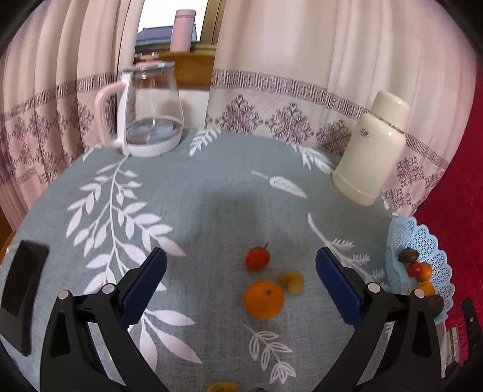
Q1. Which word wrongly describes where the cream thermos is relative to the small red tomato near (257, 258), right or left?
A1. Left.

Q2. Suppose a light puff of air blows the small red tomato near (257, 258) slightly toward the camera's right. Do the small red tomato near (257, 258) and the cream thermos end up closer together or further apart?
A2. Closer together.

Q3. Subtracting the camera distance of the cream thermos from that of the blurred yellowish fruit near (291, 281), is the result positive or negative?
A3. Negative.

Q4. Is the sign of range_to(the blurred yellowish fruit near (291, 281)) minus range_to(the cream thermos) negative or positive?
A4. Negative.

